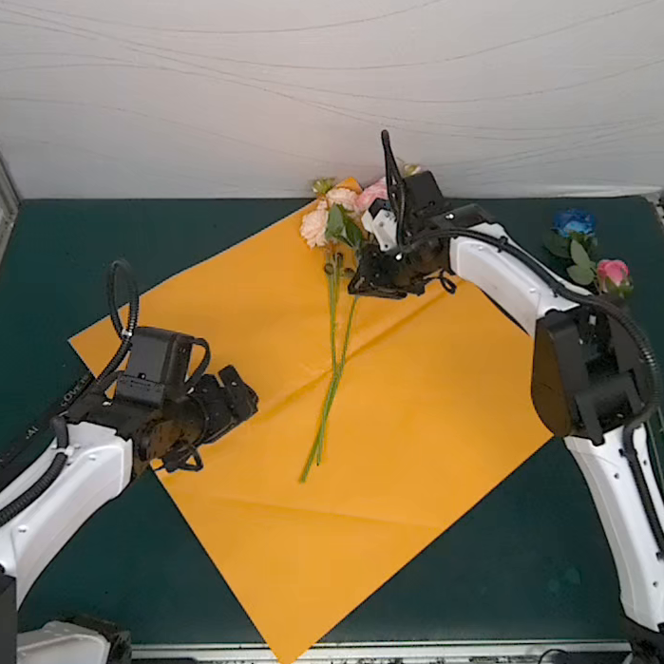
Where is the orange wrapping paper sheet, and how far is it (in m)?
(374, 417), 1.033 m
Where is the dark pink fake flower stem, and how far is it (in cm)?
(615, 275), 108.7 cm
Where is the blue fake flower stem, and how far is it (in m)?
(573, 239), 1.147 m
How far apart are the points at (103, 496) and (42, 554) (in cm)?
8.9
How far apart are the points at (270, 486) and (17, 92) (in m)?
0.715
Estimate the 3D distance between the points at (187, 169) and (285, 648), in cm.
76.0
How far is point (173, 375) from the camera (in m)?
0.711
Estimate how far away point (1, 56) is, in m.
1.040
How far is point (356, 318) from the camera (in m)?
1.072
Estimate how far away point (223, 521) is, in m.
0.878
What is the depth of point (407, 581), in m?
0.830
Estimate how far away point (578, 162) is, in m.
1.222
